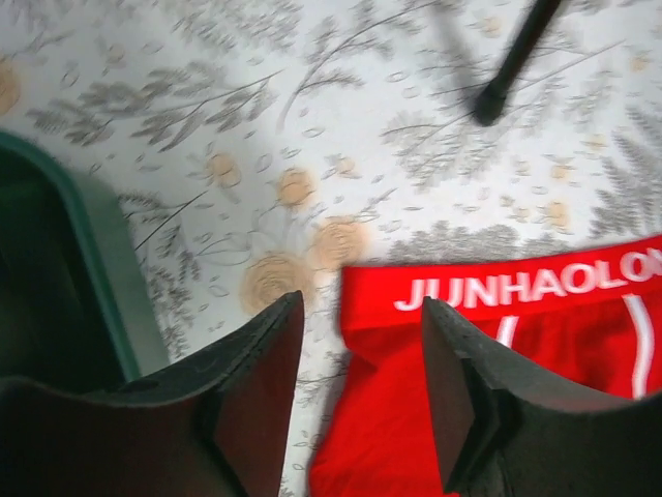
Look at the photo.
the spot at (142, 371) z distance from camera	17.3 centimeters.
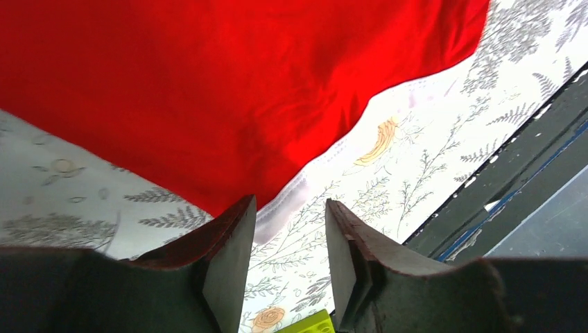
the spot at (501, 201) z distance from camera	27.7 centimeters.
